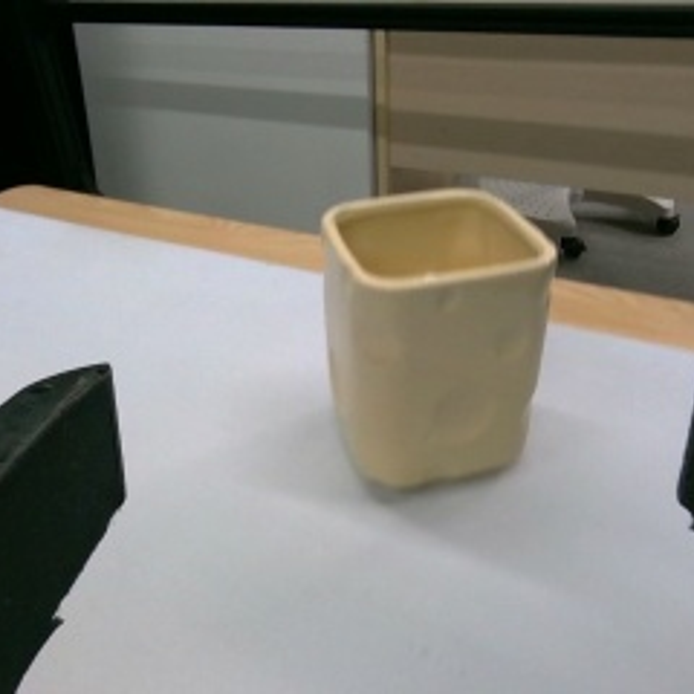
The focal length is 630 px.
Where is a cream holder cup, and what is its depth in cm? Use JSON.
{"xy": [438, 258], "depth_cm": 30.1}
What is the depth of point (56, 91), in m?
1.41
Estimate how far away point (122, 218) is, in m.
0.62
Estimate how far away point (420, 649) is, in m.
0.22
